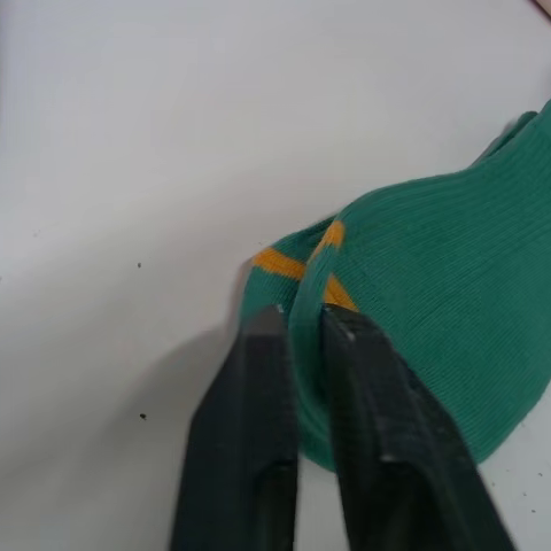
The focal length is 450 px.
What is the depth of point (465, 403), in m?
0.132
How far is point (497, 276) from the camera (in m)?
0.154
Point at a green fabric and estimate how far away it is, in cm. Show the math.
Location: (488, 266)
Edges: (414, 181), (530, 408)
Size in the image = √((530 - 414)² + (408 - 181)²) = 255 px
Actual size ≈ 8.2 cm
Depth = focal length × actual size / size in the image = 450 × 8.2 / 255 = 14.5 cm
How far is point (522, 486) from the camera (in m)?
0.140
